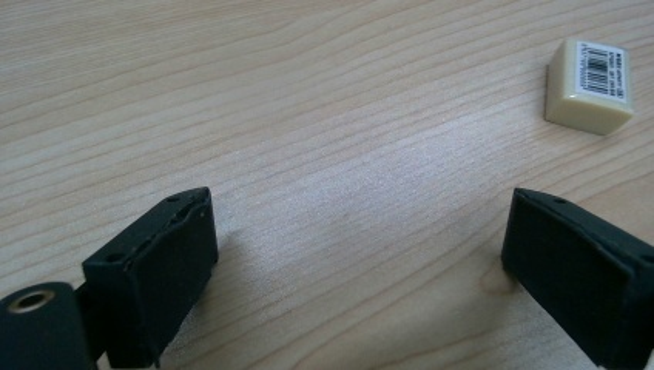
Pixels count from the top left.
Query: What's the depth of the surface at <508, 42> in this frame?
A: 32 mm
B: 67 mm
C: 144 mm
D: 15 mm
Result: C
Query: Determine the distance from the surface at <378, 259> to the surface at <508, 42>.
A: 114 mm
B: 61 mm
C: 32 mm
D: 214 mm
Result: A
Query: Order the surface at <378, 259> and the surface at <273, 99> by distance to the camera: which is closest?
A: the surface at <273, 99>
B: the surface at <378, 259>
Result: B
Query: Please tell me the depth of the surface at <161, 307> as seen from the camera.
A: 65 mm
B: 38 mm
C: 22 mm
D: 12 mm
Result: A
